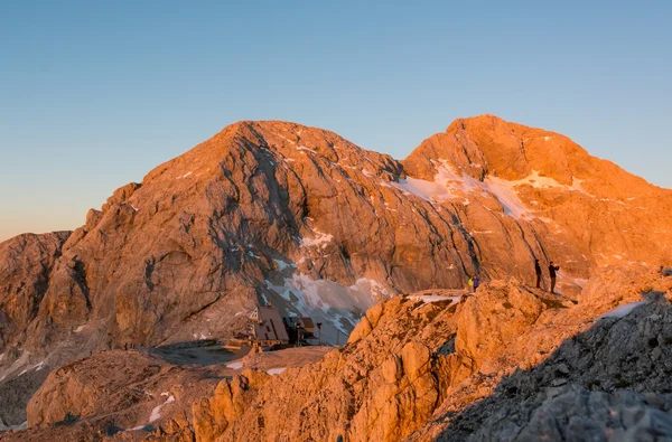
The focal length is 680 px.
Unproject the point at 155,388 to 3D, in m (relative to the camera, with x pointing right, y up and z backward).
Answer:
(-12.37, -11.49, -46.72)

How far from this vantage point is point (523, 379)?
1516 centimetres

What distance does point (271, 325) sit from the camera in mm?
71812

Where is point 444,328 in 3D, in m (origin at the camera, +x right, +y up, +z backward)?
(4.03, -4.01, -25.48)

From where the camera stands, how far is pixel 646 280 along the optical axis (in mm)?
17453

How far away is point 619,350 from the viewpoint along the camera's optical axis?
14.0m

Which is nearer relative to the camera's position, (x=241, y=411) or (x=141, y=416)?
(x=241, y=411)

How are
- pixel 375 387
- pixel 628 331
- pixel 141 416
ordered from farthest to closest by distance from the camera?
pixel 141 416
pixel 375 387
pixel 628 331

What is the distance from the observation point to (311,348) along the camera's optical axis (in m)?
50.7

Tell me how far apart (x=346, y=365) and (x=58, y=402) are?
40899 millimetres

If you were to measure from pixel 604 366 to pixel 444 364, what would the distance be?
270 inches

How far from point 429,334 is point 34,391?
2675 inches

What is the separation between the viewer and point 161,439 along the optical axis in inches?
1314

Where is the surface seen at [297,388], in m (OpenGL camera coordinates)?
(-1.52, -6.62, -26.91)

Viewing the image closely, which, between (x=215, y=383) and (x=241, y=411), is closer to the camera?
(x=241, y=411)

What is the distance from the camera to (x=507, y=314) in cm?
2042

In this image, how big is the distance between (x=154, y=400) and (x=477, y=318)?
2901cm

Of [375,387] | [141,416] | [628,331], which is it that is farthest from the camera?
[141,416]

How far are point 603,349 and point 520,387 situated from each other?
6.35 ft

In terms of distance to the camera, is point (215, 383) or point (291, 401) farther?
point (215, 383)

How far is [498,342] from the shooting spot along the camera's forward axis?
19.9 m

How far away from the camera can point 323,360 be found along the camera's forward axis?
27.4 m

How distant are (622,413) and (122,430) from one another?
119 feet
